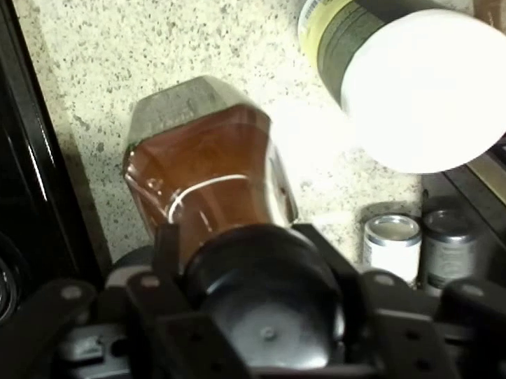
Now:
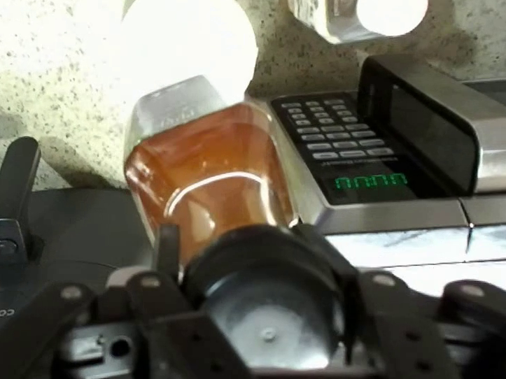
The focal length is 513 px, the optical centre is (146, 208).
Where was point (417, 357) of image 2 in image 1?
on the gripper
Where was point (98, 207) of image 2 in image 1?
hidden
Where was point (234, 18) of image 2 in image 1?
out of view
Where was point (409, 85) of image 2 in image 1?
out of view
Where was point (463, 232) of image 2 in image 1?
out of view
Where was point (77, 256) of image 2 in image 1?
hidden
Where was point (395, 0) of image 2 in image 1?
out of view
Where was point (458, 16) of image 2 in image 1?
out of view
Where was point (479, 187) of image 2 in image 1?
out of view
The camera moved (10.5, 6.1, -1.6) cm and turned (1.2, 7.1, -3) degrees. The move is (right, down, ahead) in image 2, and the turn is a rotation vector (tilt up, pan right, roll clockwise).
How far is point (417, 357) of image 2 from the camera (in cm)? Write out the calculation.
Match in image 1: it moves with the camera, so can't triangulate
Depth ≈ 9.2 cm
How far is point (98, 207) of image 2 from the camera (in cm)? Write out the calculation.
Match in image 1: hidden, so can't triangulate
Depth ≈ 53.9 cm
